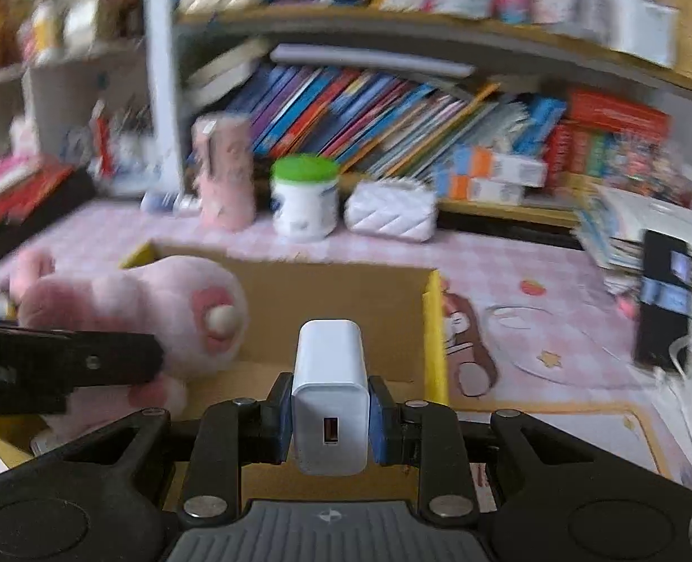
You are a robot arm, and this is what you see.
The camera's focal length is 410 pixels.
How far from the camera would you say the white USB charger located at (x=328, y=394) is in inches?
I'd estimate 4.5 inches.
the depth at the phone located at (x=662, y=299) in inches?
14.6 inches from the camera.
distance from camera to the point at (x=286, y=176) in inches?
Looks like 21.9 inches.
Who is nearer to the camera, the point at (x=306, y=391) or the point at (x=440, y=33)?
Closer: the point at (x=306, y=391)
